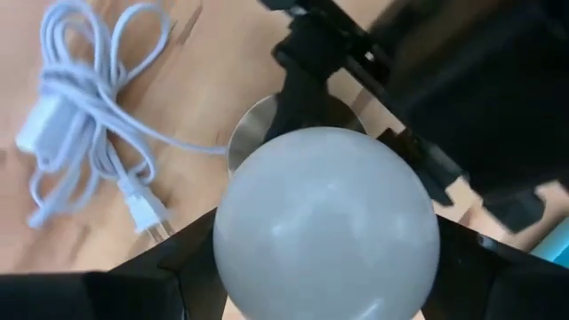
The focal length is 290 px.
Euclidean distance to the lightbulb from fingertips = 4.3 centimetres
